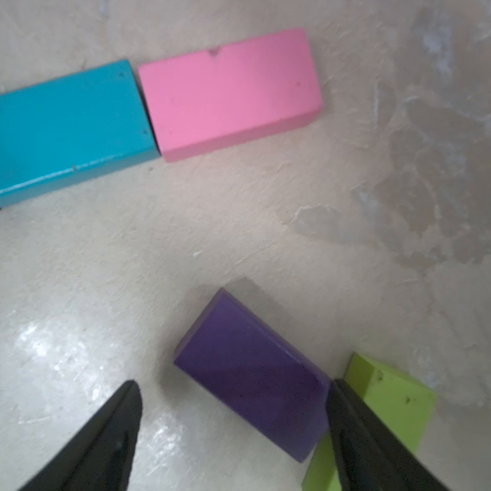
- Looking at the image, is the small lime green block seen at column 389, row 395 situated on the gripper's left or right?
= right
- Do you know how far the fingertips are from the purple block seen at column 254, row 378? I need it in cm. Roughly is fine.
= 1
